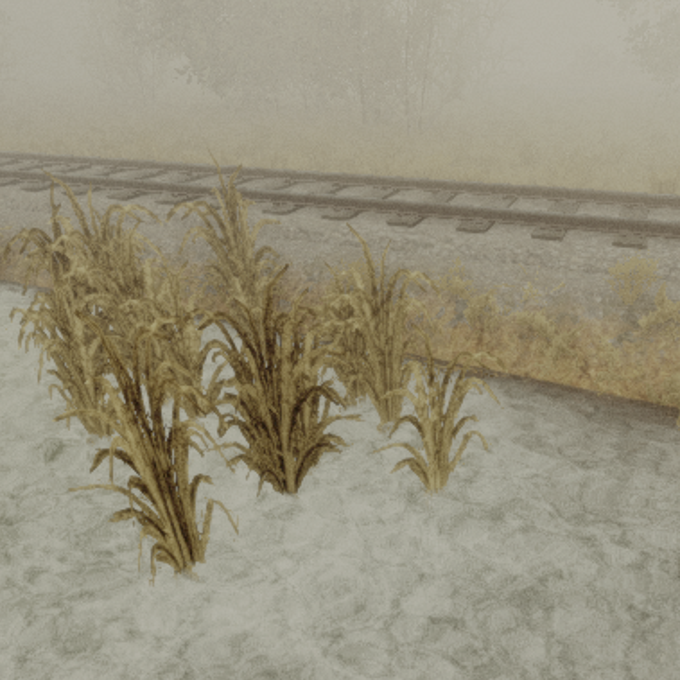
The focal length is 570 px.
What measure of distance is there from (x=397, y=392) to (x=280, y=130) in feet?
58.5

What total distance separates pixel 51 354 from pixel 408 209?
16.6 feet

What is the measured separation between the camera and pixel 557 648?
307 centimetres

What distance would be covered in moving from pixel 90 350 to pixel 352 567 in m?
2.67

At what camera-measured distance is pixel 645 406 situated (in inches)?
192

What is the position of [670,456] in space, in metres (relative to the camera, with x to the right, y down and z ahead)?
(2.70, 0.95, 4.32)

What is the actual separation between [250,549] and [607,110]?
960 inches

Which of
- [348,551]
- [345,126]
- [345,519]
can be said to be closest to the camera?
[348,551]

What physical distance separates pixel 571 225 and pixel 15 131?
19.6 meters

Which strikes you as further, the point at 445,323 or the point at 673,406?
the point at 445,323

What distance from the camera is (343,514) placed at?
4.24 metres

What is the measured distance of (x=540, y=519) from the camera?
3941mm

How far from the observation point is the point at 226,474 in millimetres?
4820

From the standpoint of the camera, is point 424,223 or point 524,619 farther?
point 424,223

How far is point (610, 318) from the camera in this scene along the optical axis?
5535 mm

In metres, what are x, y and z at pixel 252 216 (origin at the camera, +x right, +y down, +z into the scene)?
(-1.22, -1.79, 8.77)

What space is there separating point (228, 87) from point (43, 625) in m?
23.8

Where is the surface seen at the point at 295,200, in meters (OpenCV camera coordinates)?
(-0.61, -2.11, 9.03)

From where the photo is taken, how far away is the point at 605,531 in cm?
377

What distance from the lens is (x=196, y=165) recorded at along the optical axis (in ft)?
37.8

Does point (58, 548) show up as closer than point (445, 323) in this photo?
Yes

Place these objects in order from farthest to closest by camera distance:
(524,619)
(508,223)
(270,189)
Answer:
1. (270,189)
2. (508,223)
3. (524,619)
